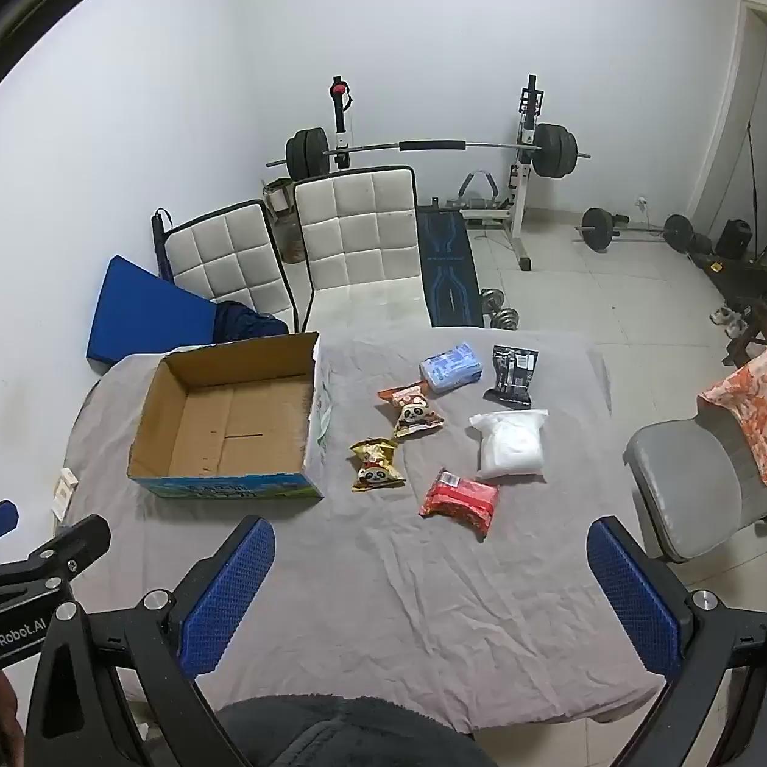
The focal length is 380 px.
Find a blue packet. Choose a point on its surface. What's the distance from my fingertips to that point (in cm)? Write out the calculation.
Where the fingertips would meet: pixel (432, 514), depth ≈ 12.9 cm
Blue packet: pixel (451, 369), depth ≈ 63.1 cm
Forward = object depth − fingertip depth = 63.1 − 12.9 = 50.2 cm
Right of the fingertips ≈ 3.7 cm
Down from the fingertips ≈ -10.6 cm
Straight-line distance = √(forward² + right² + down²) = √(50.2² + 3.7² + (-10.6)²) = 51.4 cm
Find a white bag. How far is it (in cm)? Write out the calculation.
Location: (509, 435)
Opposite edges: (508, 411), (513, 474)
Apparent span = √((513 − 508)² + (474 − 411)²) = 63 px
Real span ≈ 9.7 cm
Depth = focal length × real span / apparent span = 380 × 9.7 / 63 = 58.5 cm
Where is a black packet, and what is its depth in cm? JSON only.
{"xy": [512, 364], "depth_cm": 66.2}
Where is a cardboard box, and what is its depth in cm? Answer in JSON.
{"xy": [235, 418], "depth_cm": 61.9}
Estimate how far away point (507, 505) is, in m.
0.536
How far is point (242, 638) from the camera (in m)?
0.422
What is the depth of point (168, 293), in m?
0.866
